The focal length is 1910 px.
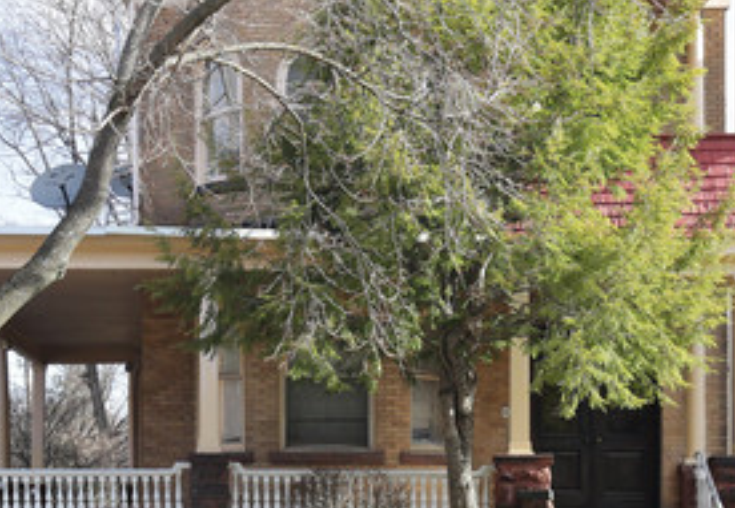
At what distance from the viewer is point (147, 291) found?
20.6 meters

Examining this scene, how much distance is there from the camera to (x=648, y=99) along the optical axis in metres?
17.9

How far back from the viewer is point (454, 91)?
42.5 feet

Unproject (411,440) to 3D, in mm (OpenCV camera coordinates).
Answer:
(496, 2095, 21682)

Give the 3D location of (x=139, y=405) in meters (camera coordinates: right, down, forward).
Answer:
(-2.68, 1.78, 22.62)

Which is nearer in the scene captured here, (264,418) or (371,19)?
(371,19)

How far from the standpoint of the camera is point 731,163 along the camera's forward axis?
20064mm

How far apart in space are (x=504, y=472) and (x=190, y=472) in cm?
312

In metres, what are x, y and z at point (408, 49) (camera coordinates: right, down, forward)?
(0.31, -1.52, 14.10)

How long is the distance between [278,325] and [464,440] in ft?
6.76

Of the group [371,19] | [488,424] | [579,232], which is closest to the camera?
[371,19]

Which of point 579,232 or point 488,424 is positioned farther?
point 488,424

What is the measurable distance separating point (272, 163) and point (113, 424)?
32.1 metres

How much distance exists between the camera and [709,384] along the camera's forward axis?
70.5 ft

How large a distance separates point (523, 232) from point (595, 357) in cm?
138

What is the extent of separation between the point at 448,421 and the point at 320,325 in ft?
6.53

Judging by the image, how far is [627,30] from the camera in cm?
1758

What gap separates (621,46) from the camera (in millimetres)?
17453

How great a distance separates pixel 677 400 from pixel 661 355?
3.82m

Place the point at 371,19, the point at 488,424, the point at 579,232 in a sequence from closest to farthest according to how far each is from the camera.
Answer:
the point at 371,19 → the point at 579,232 → the point at 488,424

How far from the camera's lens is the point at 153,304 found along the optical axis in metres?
21.9

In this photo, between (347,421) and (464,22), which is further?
(347,421)

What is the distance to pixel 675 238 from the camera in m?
17.6
